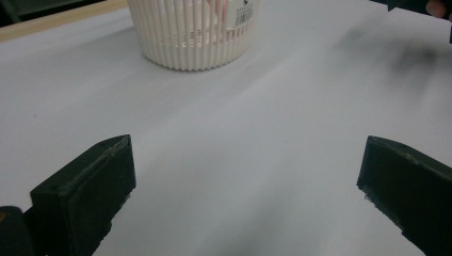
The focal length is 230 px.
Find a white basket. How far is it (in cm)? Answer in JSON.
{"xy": [189, 42], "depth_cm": 22.8}
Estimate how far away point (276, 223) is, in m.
0.155
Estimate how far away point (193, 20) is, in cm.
21.4
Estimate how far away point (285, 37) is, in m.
0.339
